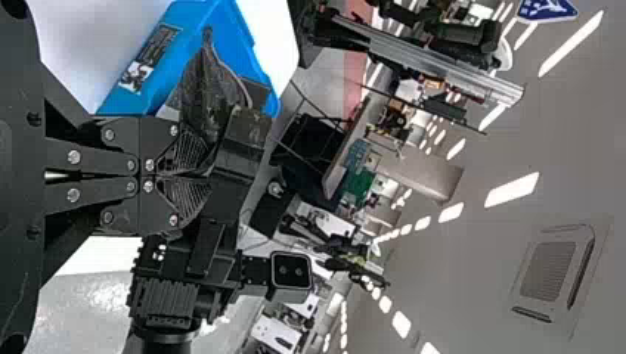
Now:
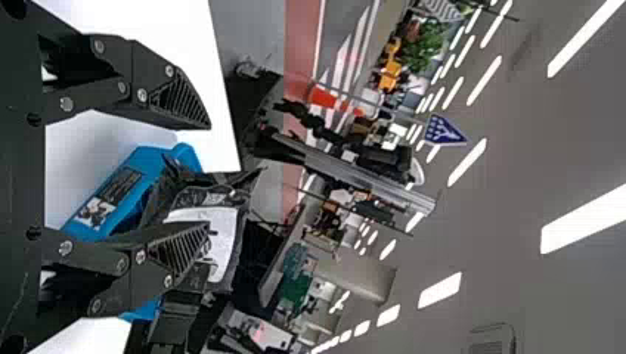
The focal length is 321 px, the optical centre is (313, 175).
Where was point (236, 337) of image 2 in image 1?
[304, 224]
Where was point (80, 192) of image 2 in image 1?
[118, 55]
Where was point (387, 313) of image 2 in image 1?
[450, 211]
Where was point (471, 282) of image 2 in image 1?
[547, 183]
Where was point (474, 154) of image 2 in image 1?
[582, 33]
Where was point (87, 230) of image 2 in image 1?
[131, 96]
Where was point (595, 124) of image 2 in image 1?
out of view
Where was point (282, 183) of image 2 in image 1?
[345, 79]
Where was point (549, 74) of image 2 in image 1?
out of view
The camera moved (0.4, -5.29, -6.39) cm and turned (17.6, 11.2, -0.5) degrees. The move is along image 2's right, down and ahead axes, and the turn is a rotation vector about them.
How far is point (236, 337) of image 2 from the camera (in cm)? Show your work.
In image 1: (304, 224)
Lens distortion: small
Without the rotation = (304, 224) rotated by (-17.6, -11.2, 0.5) degrees = (234, 336)
Disparity in x = 234 - 236 = -2 px, too small to triangulate
Depth: about 312.0 cm
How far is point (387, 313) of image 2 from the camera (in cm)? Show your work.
In image 1: (450, 211)
Lens distortion: small
Without the rotation = (450, 211) rotated by (-17.6, -11.2, 0.5) degrees = (388, 313)
Disparity in x = 388 - 387 = 1 px, too small to triangulate
Depth: about 636.2 cm
